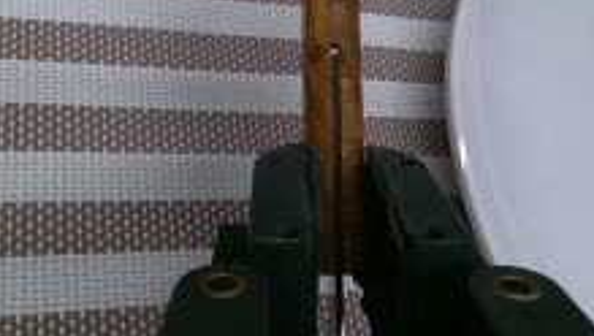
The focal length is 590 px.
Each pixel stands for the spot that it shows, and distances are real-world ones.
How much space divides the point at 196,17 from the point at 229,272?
9.4 centimetres

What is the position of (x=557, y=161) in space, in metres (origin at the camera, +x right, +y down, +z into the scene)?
(0.073, -0.002, 0.165)

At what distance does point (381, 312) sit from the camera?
0.293 ft

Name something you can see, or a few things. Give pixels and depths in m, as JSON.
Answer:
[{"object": "knife handle", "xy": [332, 47], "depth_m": 0.097}]

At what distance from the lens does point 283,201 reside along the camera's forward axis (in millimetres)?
85

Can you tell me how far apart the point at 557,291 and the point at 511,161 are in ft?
0.293

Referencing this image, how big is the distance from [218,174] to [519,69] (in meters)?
0.095

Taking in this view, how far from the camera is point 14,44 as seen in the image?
0.131 meters

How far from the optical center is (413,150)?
156mm

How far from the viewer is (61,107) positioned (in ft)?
0.421

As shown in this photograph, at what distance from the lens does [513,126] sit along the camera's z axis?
161 mm

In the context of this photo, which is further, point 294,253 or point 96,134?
point 96,134

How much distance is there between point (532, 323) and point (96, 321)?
0.269ft

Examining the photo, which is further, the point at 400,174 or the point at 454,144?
the point at 454,144

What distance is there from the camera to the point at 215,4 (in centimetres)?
15.4

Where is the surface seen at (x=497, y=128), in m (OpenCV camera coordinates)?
(0.053, -0.010, 0.156)

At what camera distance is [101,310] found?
4.51 inches

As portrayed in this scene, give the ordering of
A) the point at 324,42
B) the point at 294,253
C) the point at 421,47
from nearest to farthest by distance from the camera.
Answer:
the point at 294,253
the point at 324,42
the point at 421,47
